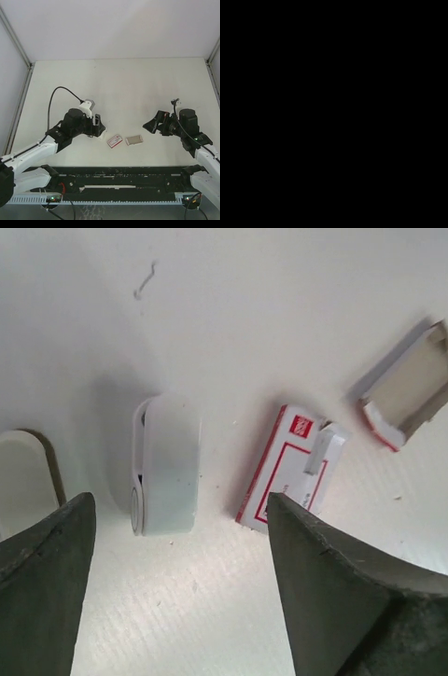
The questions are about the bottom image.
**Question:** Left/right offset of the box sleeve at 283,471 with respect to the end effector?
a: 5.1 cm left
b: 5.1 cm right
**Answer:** b: 5.1 cm right

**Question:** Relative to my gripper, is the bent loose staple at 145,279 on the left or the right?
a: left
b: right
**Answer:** a: left

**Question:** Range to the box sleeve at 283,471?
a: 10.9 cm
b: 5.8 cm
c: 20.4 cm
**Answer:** c: 20.4 cm

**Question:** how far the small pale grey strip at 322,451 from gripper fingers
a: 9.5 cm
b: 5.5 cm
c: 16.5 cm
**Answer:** a: 9.5 cm

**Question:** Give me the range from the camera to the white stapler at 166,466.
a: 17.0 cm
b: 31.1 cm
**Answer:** a: 17.0 cm

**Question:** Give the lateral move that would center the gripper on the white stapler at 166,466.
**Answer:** 0.6 cm left

